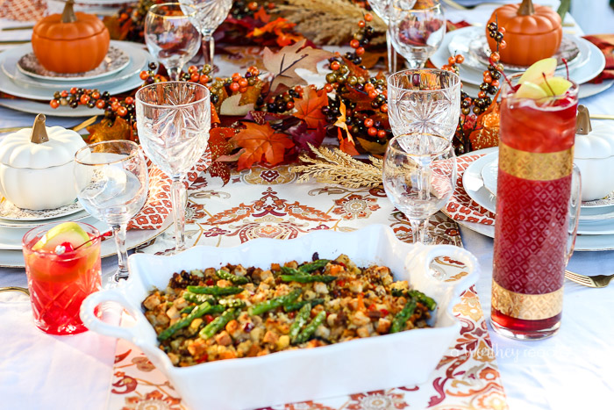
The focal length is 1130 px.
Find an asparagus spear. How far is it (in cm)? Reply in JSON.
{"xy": [189, 319], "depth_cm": 107.4}
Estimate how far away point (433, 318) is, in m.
1.100
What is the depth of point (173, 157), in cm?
126.6
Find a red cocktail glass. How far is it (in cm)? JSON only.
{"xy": [532, 212], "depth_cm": 109.1}
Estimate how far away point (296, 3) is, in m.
1.940
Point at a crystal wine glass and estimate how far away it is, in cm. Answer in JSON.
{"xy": [174, 134], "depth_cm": 126.1}
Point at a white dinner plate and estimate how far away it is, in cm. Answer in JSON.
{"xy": [476, 75], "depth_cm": 174.7}
